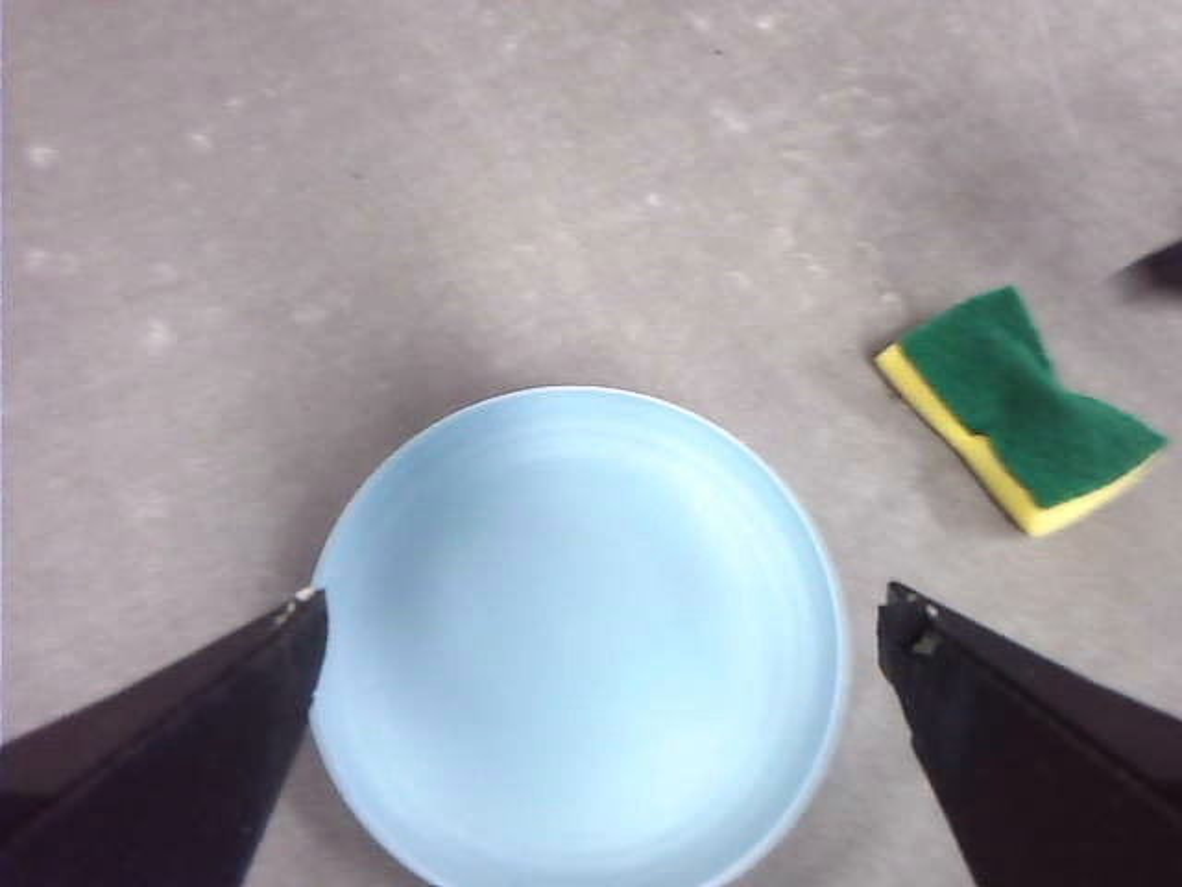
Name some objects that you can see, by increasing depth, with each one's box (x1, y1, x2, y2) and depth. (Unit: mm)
1. light blue plate: [312, 388, 846, 887]; 338 mm
2. green and yellow sponge: [875, 288, 1165, 536]; 371 mm

